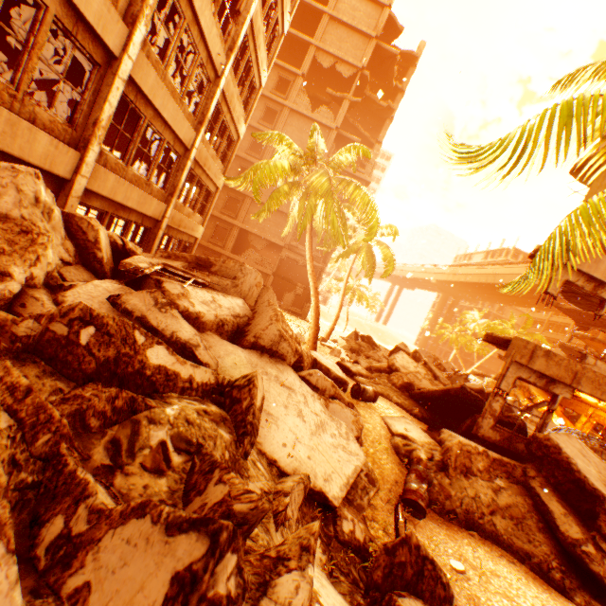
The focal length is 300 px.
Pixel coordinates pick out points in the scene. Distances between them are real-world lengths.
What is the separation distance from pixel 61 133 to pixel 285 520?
8484 mm

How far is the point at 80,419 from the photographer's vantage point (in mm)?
2787

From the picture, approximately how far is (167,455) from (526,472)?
8669mm

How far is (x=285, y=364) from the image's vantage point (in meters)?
7.41

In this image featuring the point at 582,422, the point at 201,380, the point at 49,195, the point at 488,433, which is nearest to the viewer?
the point at 201,380

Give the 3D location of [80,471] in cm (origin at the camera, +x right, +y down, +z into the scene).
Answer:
(-167, 127, 228)

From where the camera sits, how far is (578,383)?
8.60 metres

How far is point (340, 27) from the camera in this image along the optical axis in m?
29.2

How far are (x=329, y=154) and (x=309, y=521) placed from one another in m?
31.4

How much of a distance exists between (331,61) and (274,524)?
121 feet

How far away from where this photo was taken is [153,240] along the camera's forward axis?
12.2 meters

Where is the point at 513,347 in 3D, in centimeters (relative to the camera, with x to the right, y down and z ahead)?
(604, 129, 868)

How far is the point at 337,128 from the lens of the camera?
2992 centimetres

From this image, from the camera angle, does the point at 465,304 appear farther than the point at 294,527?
Yes

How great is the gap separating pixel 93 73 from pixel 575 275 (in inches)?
516

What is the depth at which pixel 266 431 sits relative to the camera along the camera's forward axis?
16.2ft

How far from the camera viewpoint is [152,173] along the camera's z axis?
410 inches

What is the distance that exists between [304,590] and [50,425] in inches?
88.9

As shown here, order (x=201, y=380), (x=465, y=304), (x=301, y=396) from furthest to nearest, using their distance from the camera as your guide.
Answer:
(x=465, y=304) > (x=301, y=396) > (x=201, y=380)

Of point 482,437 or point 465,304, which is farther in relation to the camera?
point 465,304

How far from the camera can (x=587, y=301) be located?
37.0ft

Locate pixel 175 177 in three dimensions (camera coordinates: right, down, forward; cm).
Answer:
(-504, -497, 1200)

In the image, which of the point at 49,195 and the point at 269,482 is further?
the point at 49,195
